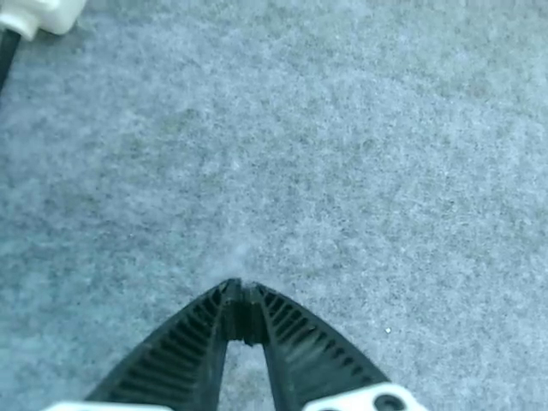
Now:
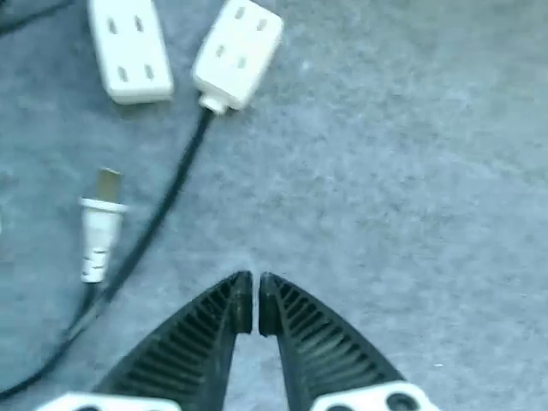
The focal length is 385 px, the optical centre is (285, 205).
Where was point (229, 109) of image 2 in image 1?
[43, 32]
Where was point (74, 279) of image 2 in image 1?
out of view
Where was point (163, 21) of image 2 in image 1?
out of view
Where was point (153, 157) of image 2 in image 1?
out of view
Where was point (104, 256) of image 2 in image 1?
out of view
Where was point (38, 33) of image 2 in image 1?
out of view
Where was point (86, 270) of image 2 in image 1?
out of view
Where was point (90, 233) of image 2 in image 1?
out of view
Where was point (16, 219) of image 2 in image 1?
out of view
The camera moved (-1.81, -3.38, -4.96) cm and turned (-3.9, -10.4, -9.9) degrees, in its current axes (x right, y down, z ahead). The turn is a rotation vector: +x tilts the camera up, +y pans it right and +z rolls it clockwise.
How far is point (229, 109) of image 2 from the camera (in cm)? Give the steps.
Match in image 1: (43, 32)
Lens distortion: small
With the camera's turn undone = (43, 32) rotated by (3.9, 10.4, 9.9) degrees = (157, -16)
Shift in y = -16 - 109 = -125 px
Pixels from centre = -16 - 205 = -221 px
Depth = (focal length * move down - pixels from centre * move ahead) / shift = (385 * (-3.38) - (-221) * (-4.96)) / (-125) = (-1301.3 - 1096.16) / (-125) = -2397.46 / (-125) = 19.2 cm
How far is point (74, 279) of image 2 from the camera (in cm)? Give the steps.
Match in image 1: out of view, so can't triangulate
Estimated depth ~ 18.2 cm
